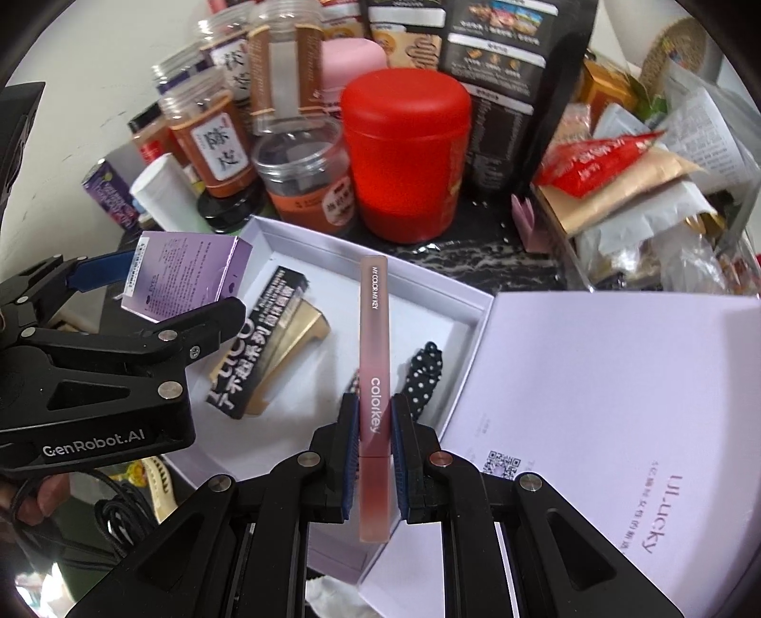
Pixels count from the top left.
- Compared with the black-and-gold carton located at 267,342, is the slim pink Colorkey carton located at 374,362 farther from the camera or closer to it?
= closer
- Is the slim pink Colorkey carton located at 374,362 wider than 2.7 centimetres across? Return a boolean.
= False
